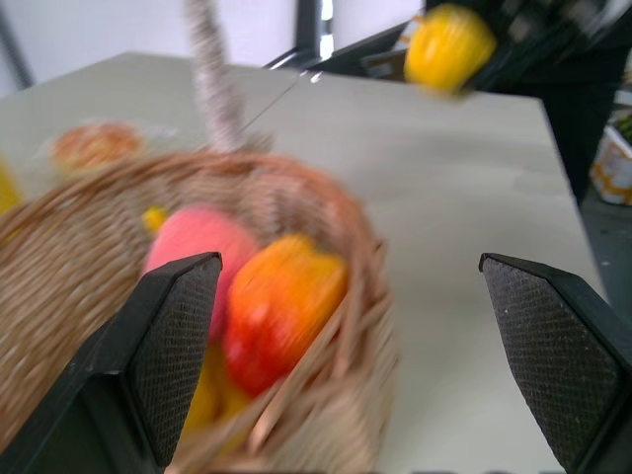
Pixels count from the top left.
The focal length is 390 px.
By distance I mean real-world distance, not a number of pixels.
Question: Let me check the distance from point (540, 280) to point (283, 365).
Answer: ~0.106m

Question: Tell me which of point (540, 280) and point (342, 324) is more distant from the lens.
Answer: point (342, 324)

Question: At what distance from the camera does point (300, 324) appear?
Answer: ~0.152m

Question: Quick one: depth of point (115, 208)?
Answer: ~0.246m

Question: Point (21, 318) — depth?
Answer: ~0.208m

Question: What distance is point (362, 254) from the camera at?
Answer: ~0.165m

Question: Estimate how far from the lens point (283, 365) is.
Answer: ~0.155m

